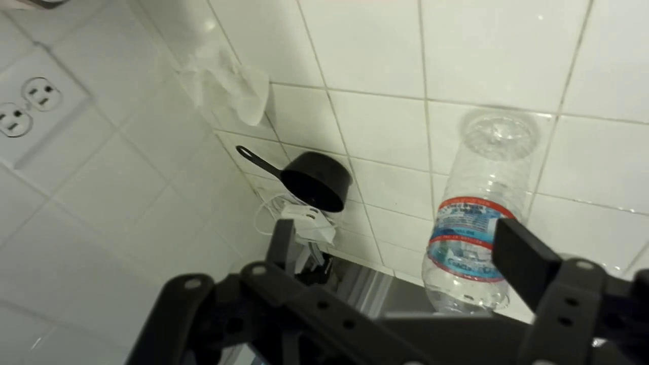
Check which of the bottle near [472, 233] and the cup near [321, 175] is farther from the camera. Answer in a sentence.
Between the bottle near [472, 233] and the cup near [321, 175], the object deeper in the scene is the cup.
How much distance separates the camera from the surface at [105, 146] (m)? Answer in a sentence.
Measured from the camera, the surface at [105, 146] is 0.457 meters away.
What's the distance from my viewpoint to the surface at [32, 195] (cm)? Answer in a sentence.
In this image, the depth of the surface at [32, 195] is roughly 40.2 centimeters.
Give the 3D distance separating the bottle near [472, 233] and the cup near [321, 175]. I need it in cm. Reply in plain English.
Straight-line distance, the bottle near [472, 233] to the cup near [321, 175]: 23.0 centimeters.
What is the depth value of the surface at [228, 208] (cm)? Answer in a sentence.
The surface at [228, 208] appears at a camera distance of 67.2 centimeters.
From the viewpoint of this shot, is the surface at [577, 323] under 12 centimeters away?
Yes.
